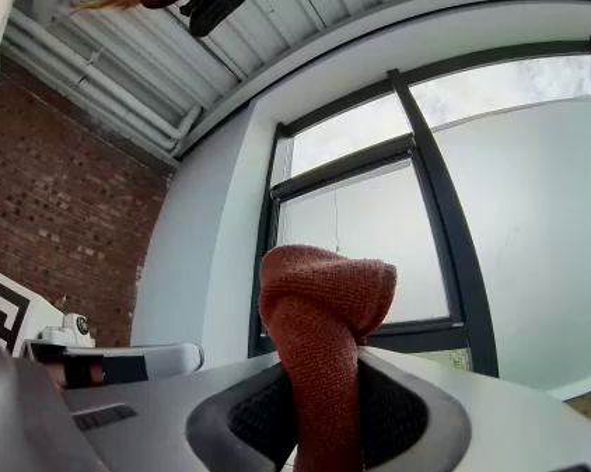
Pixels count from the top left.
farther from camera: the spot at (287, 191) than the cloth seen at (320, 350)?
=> Yep.
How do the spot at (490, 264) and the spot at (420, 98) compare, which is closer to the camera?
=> The spot at (490, 264).
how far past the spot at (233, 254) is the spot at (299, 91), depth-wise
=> 37.3cm.
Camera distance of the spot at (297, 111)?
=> 154.2cm.
